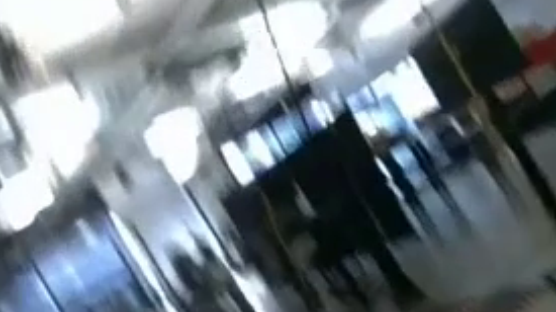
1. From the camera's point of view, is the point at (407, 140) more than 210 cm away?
Yep.
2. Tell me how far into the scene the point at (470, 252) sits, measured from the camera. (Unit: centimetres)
I'd say 399.5 cm.
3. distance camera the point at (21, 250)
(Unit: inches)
The depth is 167.2 in.
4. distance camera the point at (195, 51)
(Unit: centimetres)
Estimated at 446.9 cm.
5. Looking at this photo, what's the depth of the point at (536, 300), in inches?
Depth: 125.4 in.
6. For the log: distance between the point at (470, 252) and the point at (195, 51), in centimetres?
Approximately 218.6 cm.
